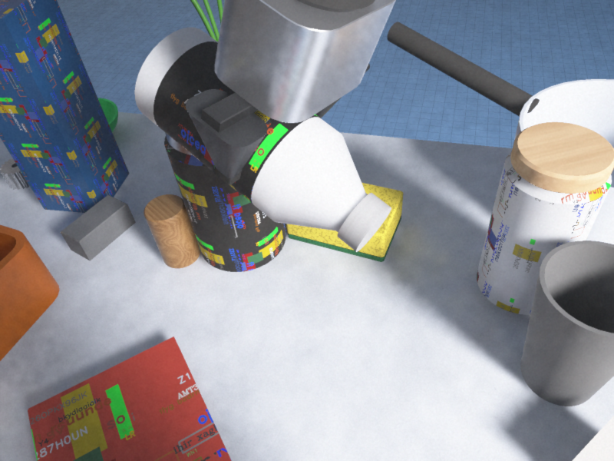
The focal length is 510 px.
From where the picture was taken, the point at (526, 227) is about 35.8 centimetres away.
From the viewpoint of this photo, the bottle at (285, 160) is 25.4 centimetres away.
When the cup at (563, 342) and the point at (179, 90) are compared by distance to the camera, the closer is the point at (179, 90).
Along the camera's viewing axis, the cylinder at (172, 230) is 45.7 centimetres out.
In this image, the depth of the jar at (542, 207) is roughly 34.0 centimetres.
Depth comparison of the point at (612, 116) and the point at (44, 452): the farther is the point at (612, 116).
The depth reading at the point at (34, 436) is 37.0 centimetres.
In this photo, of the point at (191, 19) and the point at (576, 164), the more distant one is the point at (191, 19).
